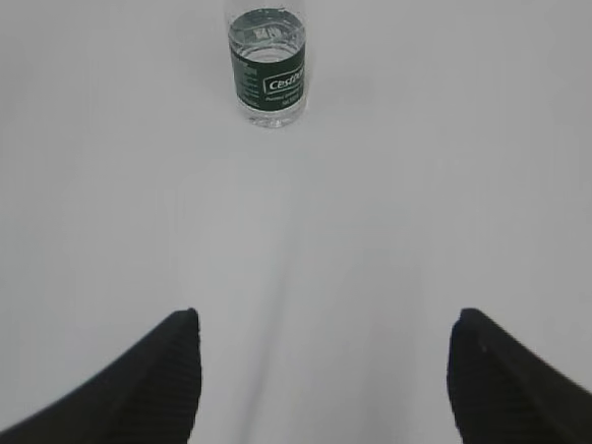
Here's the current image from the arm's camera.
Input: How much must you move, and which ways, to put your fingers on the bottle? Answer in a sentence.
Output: It needs 37 millimeters to the left, 20 millimeters up and 302 millimeters forward.
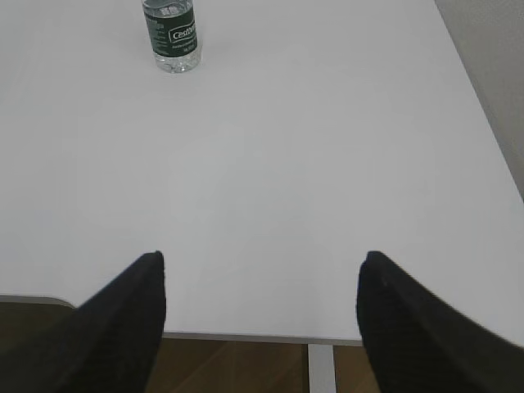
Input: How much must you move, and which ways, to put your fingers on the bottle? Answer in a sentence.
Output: It needs 98 millimeters to the left, 32 millimeters up and 423 millimeters forward.
